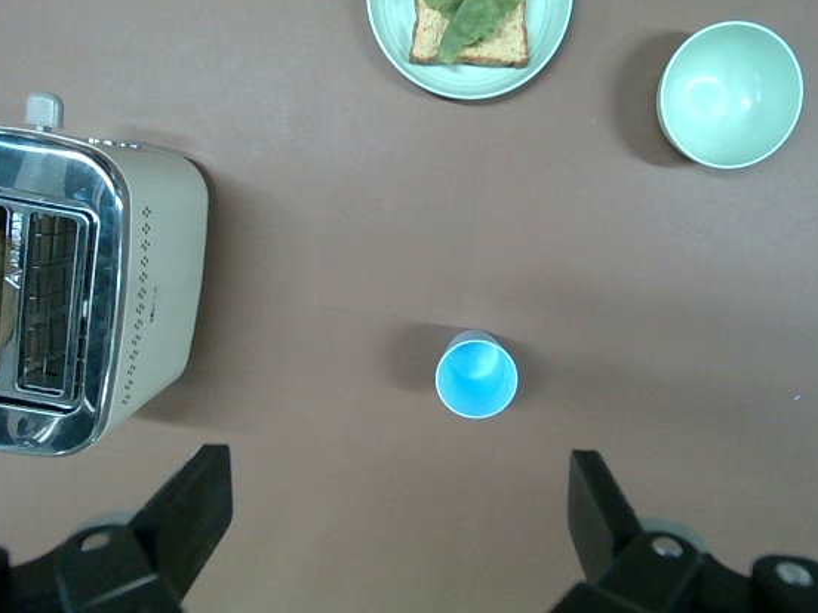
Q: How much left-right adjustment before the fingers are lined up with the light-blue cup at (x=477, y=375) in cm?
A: Right: 5.2 centimetres.
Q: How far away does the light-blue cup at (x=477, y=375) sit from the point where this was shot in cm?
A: 60.8 centimetres.
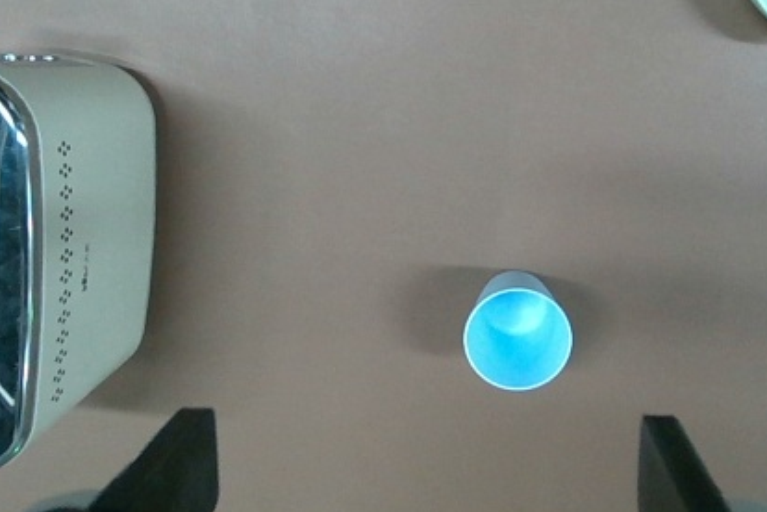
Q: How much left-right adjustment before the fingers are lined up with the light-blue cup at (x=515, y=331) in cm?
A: Right: 4.3 centimetres.
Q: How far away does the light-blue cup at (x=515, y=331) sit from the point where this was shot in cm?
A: 58.6 centimetres.
